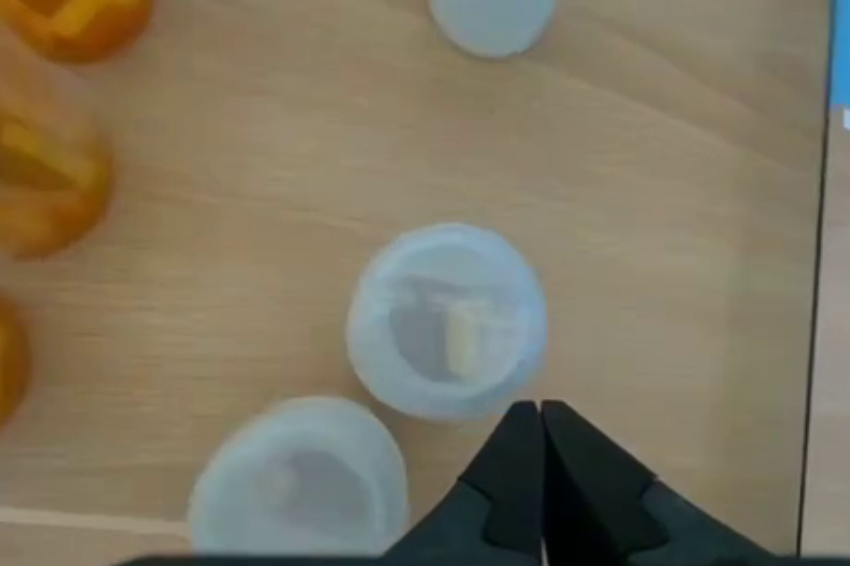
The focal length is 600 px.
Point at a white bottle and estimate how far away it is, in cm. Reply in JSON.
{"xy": [494, 28], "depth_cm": 15.4}
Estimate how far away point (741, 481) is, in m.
0.162
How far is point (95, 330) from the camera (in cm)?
13.6
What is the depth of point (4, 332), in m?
0.130
